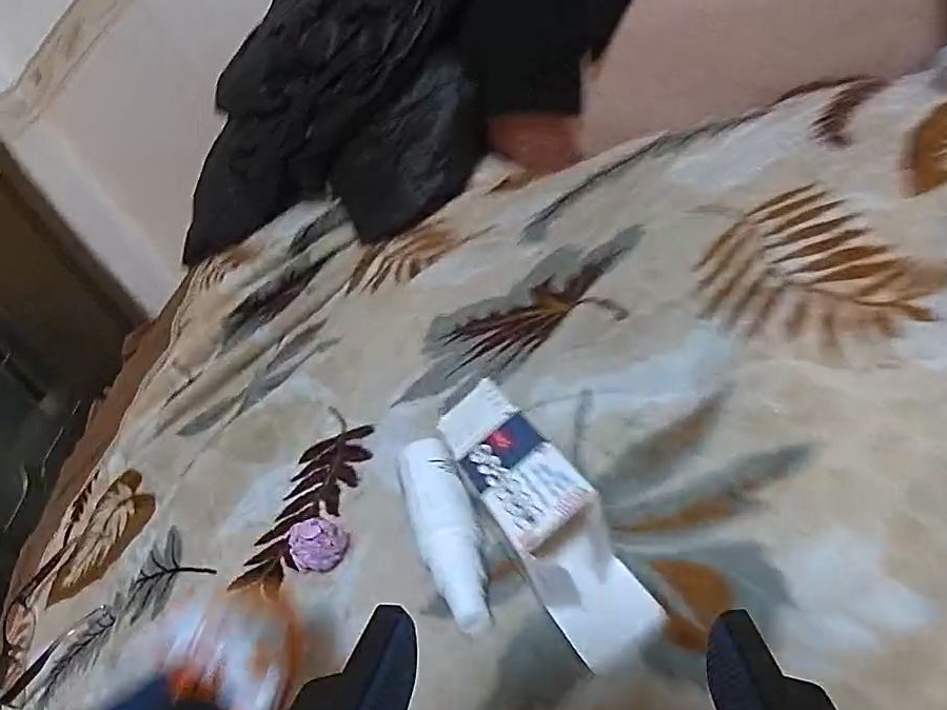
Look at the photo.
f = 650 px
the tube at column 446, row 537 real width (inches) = 1
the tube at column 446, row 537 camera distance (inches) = 11
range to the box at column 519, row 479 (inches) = 10
